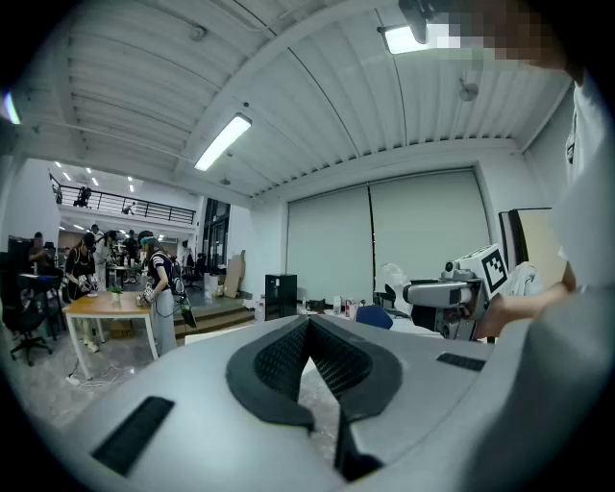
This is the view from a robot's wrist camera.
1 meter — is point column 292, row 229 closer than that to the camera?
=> nope
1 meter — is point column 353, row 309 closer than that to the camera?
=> nope
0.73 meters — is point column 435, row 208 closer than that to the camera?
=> nope
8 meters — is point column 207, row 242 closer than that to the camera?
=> yep
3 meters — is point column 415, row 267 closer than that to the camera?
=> yep
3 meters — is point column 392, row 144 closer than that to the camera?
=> yep
